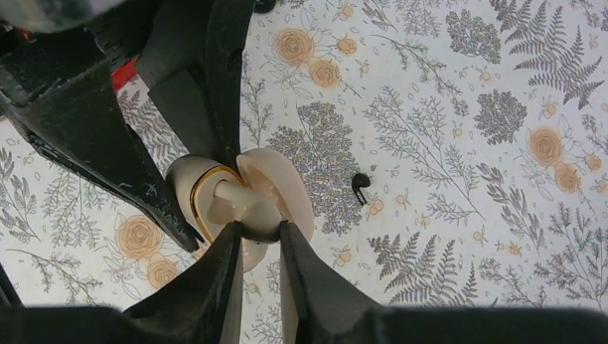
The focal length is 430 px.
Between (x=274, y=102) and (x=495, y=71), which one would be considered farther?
(x=495, y=71)

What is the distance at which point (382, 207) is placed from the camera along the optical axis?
1.416 feet

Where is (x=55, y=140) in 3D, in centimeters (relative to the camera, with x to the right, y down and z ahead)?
(-5.9, -0.7, 9.6)

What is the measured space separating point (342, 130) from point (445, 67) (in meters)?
0.136

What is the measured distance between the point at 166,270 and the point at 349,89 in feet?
0.820

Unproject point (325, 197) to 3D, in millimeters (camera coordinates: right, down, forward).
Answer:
(20, 25, 420)

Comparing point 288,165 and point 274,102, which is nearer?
point 288,165

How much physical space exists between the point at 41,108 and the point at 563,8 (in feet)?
1.904

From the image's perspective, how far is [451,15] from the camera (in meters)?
0.482

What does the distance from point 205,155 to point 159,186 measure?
0.032 metres

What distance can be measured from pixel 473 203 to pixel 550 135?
0.397 ft

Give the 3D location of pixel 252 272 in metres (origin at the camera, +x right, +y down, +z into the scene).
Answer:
(-0.048, 0.094, 0.395)

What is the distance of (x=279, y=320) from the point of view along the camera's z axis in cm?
39.3

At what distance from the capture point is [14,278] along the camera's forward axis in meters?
0.347

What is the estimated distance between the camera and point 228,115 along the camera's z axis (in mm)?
151

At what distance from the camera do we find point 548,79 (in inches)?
19.55

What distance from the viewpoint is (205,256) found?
0.108 m

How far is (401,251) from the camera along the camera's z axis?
0.429m

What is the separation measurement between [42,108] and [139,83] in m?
0.339

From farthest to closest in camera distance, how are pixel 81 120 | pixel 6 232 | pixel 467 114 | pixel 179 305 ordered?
pixel 467 114 > pixel 6 232 > pixel 81 120 > pixel 179 305

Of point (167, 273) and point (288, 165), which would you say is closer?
point (288, 165)

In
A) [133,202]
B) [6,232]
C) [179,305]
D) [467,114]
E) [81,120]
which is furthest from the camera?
[467,114]

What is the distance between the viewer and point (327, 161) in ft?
1.398
